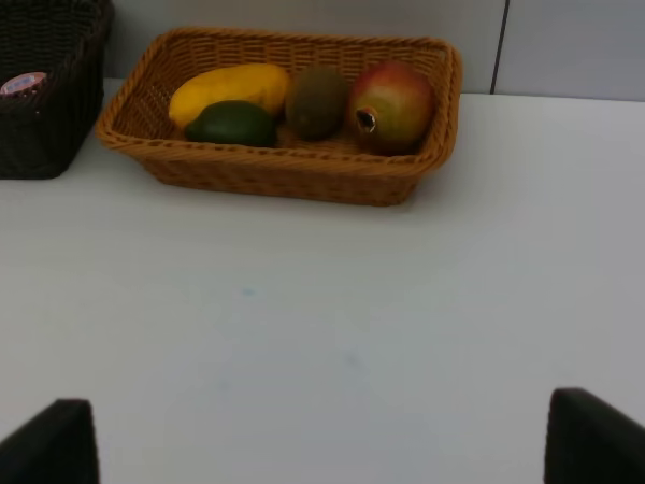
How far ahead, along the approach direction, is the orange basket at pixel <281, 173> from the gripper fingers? 427 mm.
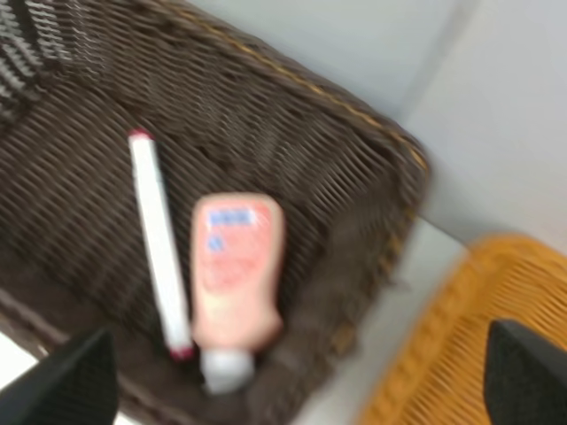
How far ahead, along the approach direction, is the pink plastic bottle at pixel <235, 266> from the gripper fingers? 171 mm.
